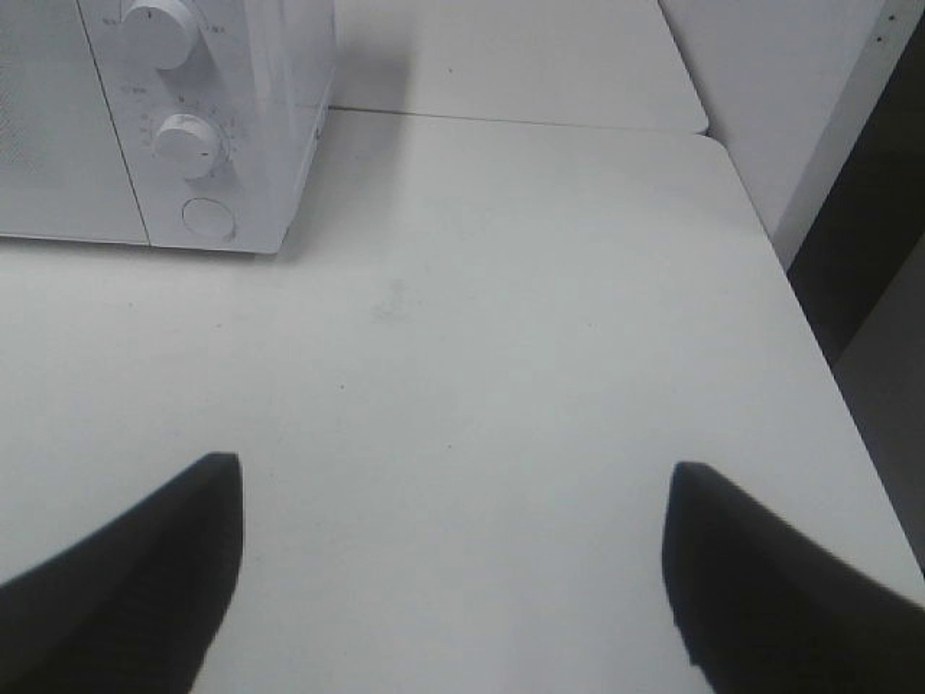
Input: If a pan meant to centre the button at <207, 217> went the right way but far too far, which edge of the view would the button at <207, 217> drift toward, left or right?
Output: right
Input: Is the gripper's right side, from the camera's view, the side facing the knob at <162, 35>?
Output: no
